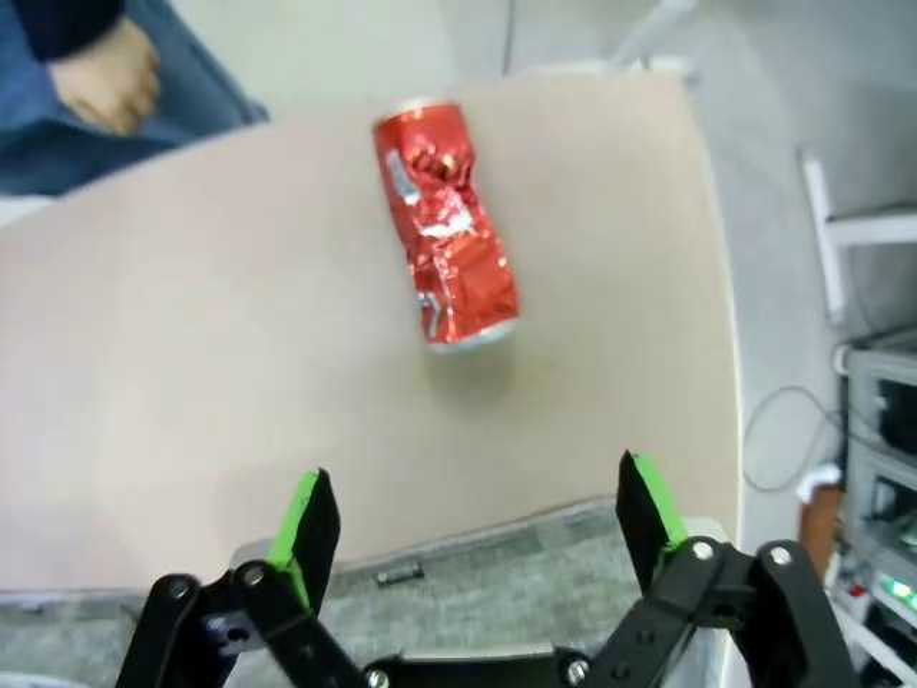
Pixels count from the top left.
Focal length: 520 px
Operator: The red can at 443,244 — depth in centimeters?
Robot: approximately 25.5 cm
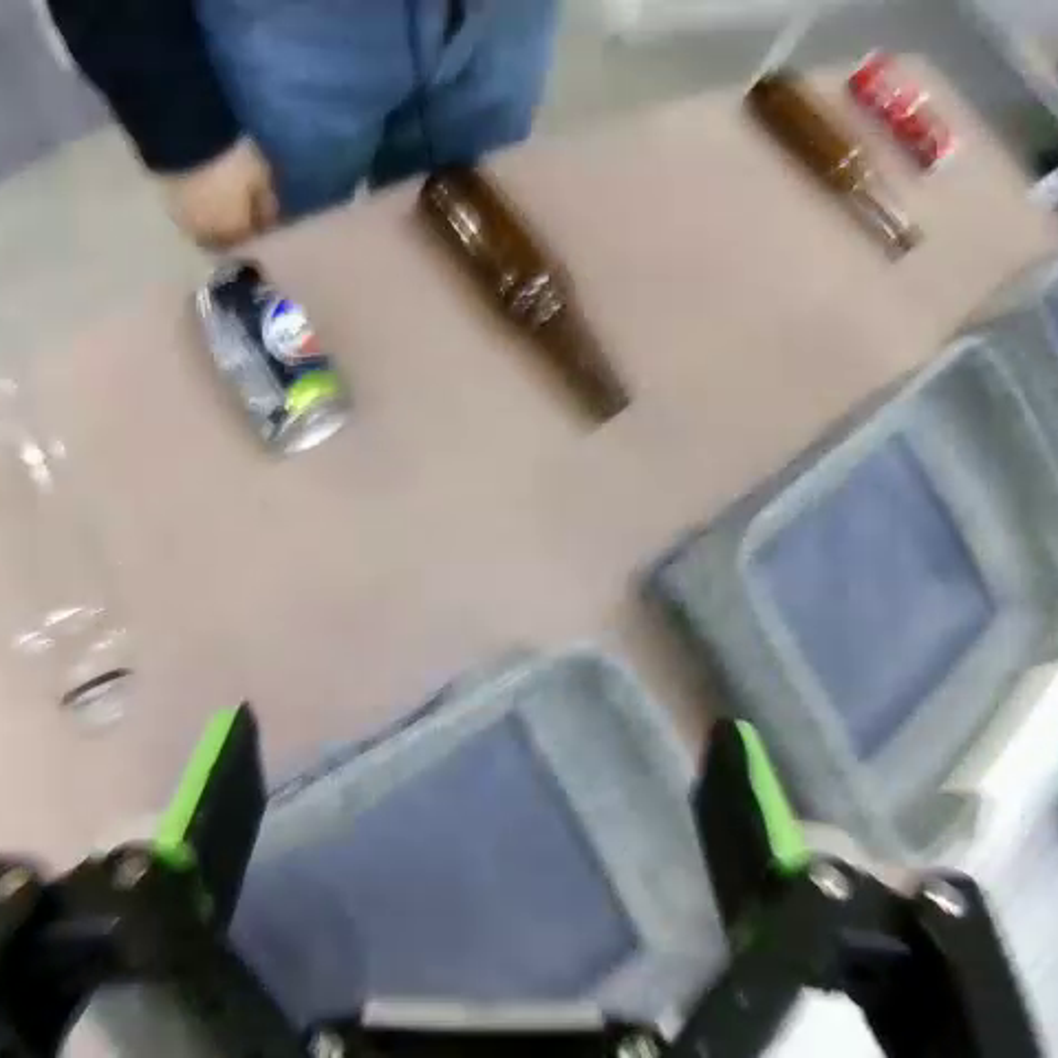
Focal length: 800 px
Operator: The black can at 274,360 — depth in centimeters?
Robot: approximately 43.5 cm
